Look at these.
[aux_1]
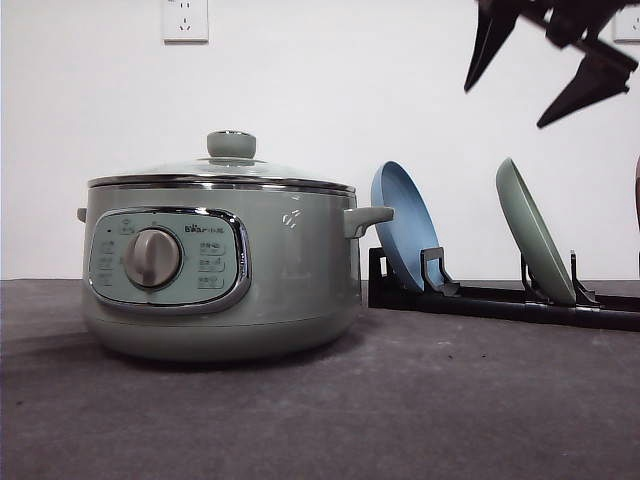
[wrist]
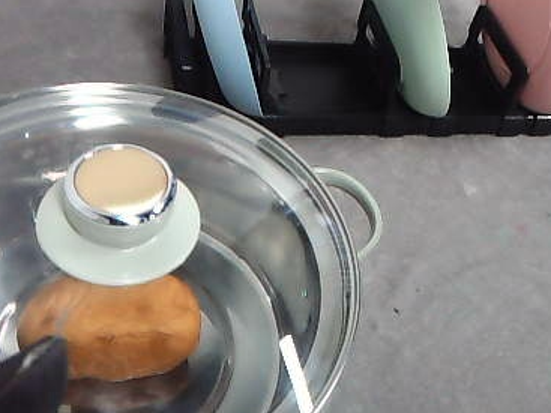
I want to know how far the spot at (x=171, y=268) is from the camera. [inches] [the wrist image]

12.1 inches

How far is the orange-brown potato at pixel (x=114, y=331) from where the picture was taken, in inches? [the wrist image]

14.3 inches

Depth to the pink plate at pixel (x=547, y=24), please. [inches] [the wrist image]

22.3 inches

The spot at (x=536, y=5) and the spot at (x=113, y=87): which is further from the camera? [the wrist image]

the spot at (x=536, y=5)

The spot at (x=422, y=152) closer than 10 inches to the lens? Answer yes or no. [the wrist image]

no

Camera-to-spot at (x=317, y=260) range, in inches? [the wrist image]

14.8 inches

